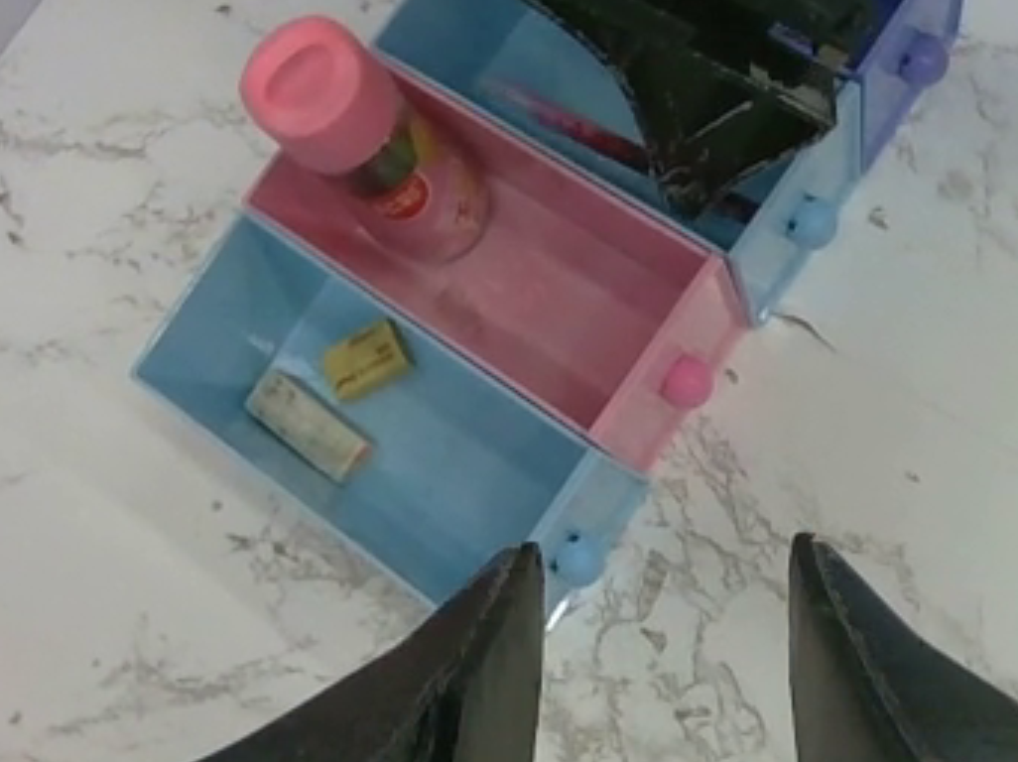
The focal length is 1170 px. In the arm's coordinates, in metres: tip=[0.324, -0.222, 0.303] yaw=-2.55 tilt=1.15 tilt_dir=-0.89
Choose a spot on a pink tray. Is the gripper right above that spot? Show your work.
Pink tray: pixel (608, 317)
Spot straight below the gripper: (829, 679)
Gap right in the picture: about -0.079 m
Gap up in the picture: about 0.140 m
Picture right, in the arm's axes = (cos(yaw), sin(yaw)) = (cos(-2.55), sin(-2.55)) = (-0.830, -0.558)
Picture up, in the arm's axes = (-sin(yaw), cos(yaw)) = (0.558, -0.830)
Move = gap right * picture right + gap up * picture up = -0.079 * (-0.830, -0.558) + 0.140 * (0.558, -0.830) = (0.144, -0.072) m
New position = tip + move = (0.324, -0.222) + (0.144, -0.072) = (0.468, -0.294) m
Distance to move = sqrt(0.144^2 + (-0.072)^2) = 0.161 m
Lined up (within 0.02 m)? 0.161 >= 0.02, so no
